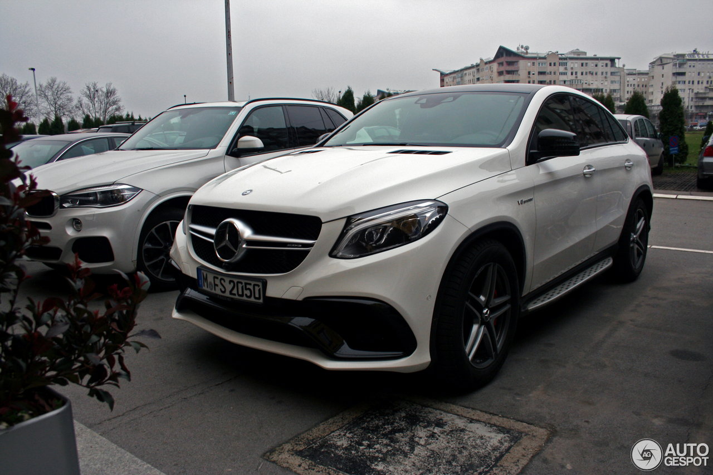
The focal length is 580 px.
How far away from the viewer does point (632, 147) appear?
532cm

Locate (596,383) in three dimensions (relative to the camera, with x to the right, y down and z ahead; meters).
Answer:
(1.33, 0.81, 3.22)

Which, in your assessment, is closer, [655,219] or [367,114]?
[367,114]

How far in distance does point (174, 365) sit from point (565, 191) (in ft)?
8.99

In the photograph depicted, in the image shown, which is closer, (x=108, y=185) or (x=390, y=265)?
(x=390, y=265)

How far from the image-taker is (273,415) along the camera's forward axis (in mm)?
2877

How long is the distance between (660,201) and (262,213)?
35.7 feet

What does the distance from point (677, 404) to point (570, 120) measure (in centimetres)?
223

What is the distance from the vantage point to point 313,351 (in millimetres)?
2777

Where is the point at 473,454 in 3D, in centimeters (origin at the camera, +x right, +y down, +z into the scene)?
(50, 93, 247)

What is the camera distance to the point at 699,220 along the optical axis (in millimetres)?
9164

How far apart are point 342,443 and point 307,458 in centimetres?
19

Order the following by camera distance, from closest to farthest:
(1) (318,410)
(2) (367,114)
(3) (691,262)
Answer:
(1) (318,410) → (2) (367,114) → (3) (691,262)

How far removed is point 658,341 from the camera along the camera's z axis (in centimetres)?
389

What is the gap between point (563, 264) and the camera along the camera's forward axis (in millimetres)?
3963

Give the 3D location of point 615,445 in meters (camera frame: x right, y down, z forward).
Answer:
(1.14, 0.92, 2.55)

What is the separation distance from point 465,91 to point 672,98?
1869 centimetres

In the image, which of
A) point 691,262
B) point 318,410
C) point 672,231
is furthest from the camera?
point 672,231

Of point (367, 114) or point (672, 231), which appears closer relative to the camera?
point (367, 114)

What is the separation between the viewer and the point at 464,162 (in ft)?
10.3

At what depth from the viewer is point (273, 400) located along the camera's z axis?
305cm

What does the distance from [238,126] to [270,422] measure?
3680mm

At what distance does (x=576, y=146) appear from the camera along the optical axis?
3717mm
